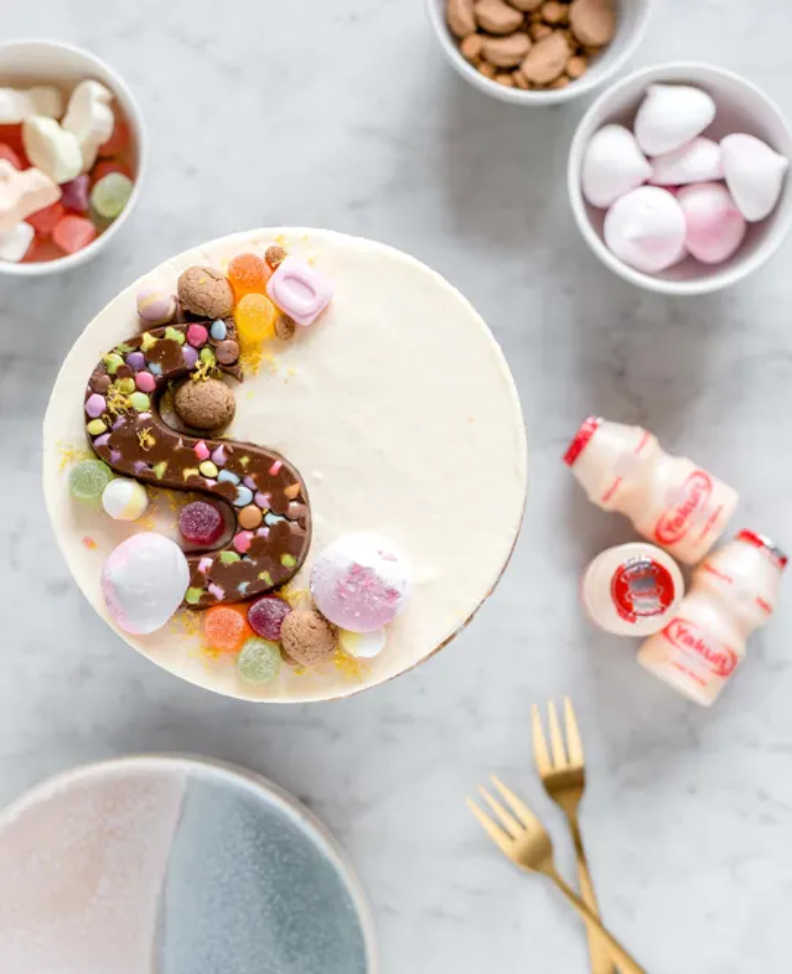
Tip to tip, the yakult bottle at x=651, y=487 measures about 7.3cm.
The real-world width of the white frosted cake at x=286, y=462 is close to 18.5cm.
From the viewpoint of this photo, the yakult bottle at x=651, y=487 is 73.3cm away.
A straight line from the white frosted cake at x=286, y=462 to the round white cake at x=348, y=440 would be 2.5cm long.
The true width of the round white cake at x=348, y=440 is 18.4cm.
